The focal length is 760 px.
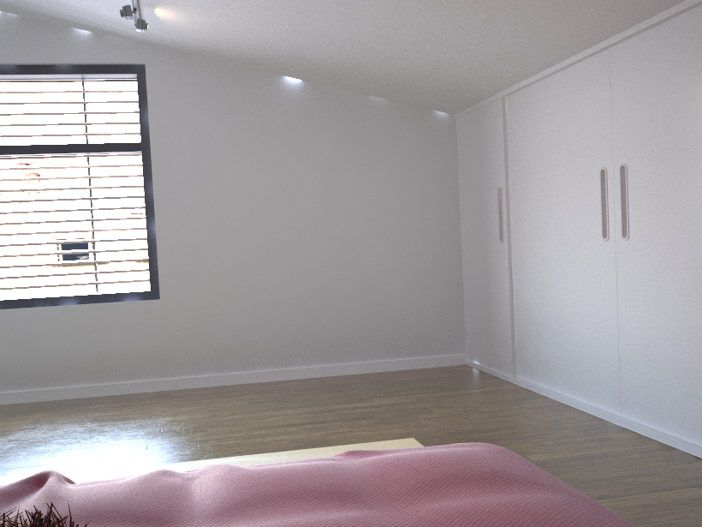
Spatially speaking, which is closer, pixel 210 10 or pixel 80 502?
pixel 80 502

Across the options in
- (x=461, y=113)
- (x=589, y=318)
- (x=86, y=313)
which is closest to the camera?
(x=589, y=318)

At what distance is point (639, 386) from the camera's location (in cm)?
340

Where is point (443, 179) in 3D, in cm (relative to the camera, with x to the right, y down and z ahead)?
(64, -59, 534)

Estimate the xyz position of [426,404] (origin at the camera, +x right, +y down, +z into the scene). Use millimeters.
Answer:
(415, 775, 4146)

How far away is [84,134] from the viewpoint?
498cm

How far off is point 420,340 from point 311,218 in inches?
45.3

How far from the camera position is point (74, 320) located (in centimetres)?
481

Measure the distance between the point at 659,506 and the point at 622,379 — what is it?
1.10m

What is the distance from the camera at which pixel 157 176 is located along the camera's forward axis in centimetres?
491

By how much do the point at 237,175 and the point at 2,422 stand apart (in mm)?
2076

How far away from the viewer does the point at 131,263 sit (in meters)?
5.05

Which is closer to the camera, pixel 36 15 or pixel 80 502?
pixel 80 502

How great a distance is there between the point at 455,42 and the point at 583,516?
3.04 meters

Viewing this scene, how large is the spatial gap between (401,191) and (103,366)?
91.1 inches

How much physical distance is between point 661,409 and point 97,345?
3365 mm

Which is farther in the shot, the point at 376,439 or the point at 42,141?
the point at 42,141

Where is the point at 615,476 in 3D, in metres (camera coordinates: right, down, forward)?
(0.98, 0.78, 2.80)

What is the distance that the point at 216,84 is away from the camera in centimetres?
499

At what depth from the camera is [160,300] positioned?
4.93 m

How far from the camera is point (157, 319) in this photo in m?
4.93

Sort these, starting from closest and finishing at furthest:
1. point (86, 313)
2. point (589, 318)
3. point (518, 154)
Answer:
point (589, 318) < point (518, 154) < point (86, 313)

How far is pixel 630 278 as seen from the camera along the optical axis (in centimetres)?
343
